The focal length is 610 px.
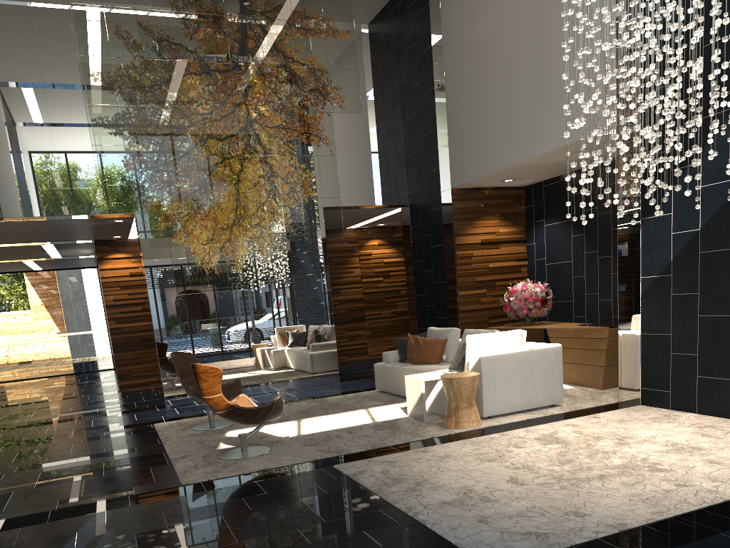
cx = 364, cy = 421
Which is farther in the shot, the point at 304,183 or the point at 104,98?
the point at 304,183

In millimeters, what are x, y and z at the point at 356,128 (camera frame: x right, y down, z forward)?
(-141, -4644, 9728)

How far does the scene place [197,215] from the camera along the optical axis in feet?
26.7

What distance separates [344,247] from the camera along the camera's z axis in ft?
42.6

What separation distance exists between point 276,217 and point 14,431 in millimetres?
4627

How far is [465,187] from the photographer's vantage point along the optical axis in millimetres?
9043

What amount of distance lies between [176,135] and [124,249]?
4.02 metres

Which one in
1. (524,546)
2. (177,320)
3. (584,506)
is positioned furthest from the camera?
(177,320)

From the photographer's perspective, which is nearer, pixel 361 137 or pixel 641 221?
pixel 641 221

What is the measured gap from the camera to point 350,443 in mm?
5866

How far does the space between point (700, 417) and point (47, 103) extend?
871 centimetres

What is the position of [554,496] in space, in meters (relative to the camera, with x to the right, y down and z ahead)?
(1.21, 0.48, 3.93)

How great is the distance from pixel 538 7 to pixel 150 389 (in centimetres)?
869

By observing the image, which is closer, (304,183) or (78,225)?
(304,183)

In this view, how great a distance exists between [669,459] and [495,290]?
5.60 metres

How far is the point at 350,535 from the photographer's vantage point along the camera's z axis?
362 centimetres

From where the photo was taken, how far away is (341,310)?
43.2 feet

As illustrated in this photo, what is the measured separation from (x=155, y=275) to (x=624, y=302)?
6.33 m

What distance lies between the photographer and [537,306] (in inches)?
343

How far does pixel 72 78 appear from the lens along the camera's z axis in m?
8.16

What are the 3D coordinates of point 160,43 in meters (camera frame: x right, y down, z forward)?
(-2.55, -4.72, 7.68)

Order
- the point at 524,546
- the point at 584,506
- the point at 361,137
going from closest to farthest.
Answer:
the point at 524,546
the point at 584,506
the point at 361,137

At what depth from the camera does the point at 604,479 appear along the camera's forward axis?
4.17m
